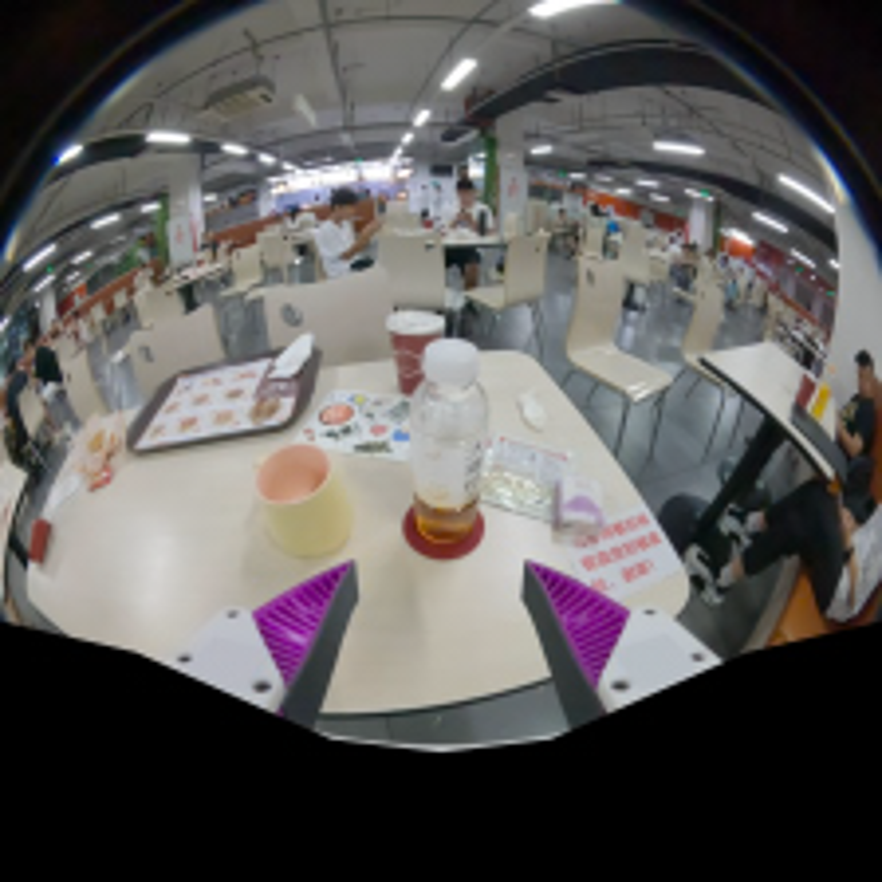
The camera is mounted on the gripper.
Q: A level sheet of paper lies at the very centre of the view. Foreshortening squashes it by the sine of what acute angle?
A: 41 degrees
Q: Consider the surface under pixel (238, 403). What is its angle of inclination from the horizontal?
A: 0 degrees
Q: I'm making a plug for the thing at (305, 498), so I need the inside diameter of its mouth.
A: 8cm
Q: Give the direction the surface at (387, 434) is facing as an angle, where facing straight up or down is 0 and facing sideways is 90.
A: 0 degrees
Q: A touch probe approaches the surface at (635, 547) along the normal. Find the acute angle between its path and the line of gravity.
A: 1 degree
